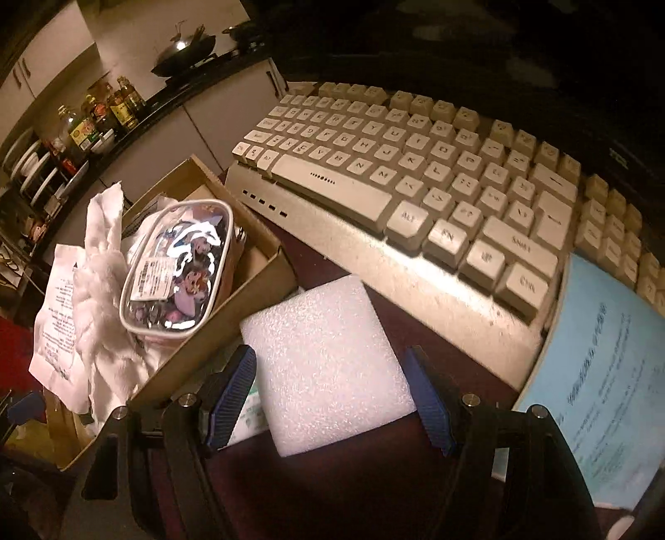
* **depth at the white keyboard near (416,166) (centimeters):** 15.1
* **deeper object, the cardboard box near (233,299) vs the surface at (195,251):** surface at (195,251)
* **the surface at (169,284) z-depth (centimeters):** 13.6
